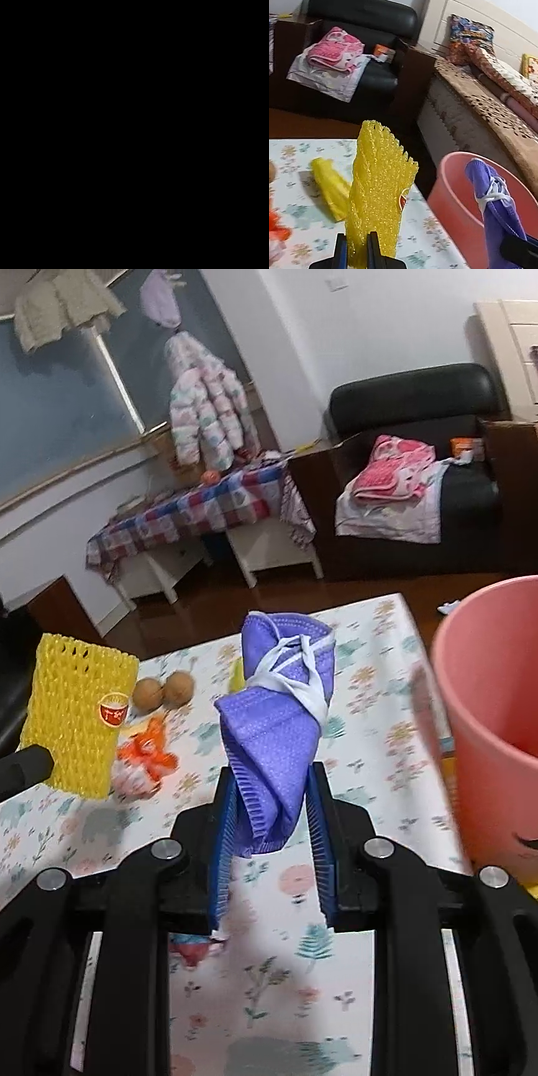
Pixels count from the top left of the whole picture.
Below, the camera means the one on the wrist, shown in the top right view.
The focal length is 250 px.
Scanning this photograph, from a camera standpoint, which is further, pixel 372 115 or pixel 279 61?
pixel 372 115

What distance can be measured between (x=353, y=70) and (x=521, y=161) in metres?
0.96

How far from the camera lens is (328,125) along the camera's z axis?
1399 mm

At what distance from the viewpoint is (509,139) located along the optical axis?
789mm

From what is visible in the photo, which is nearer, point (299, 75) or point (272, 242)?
point (272, 242)

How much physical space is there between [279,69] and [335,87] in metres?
0.34

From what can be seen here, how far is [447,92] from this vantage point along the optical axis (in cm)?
126.6

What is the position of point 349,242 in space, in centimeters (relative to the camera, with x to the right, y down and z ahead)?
(-2.6, 5.2, 11.2)

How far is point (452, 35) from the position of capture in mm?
1828

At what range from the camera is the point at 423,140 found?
1.45 meters

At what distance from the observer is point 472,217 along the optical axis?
0.31m

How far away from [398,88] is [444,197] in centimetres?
112.7

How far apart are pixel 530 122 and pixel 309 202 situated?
39.82 inches

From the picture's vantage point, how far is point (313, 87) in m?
1.28

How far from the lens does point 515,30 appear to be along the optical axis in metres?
1.94

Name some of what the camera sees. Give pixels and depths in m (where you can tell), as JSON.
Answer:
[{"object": "yellow bag", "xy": [330, 193], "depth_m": 0.288}, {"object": "mask", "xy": [495, 211], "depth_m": 0.178}, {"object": "bin", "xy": [458, 195]}, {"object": "yellow foam fruit net", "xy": [378, 195]}, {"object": "black armchair", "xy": [375, 81], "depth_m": 1.370}]

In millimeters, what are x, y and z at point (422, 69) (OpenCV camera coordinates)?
(113, -367, 1395)

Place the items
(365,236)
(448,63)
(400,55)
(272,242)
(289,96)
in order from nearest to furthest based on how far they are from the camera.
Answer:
(365,236) < (272,242) < (289,96) < (400,55) < (448,63)
